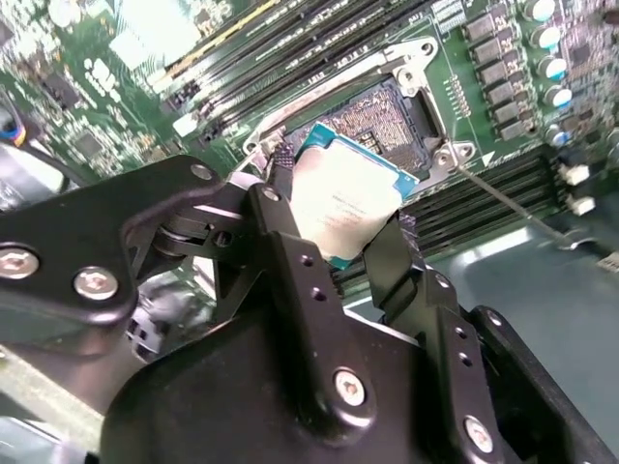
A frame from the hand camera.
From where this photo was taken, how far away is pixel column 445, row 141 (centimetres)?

18.9 centimetres

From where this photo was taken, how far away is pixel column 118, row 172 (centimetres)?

20.8 centimetres

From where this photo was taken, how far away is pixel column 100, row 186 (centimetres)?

8.0 centimetres

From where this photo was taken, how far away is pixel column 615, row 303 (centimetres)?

17.0 centimetres

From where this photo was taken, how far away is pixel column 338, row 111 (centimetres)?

18.3 centimetres

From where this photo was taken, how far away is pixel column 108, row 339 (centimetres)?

6.0 centimetres

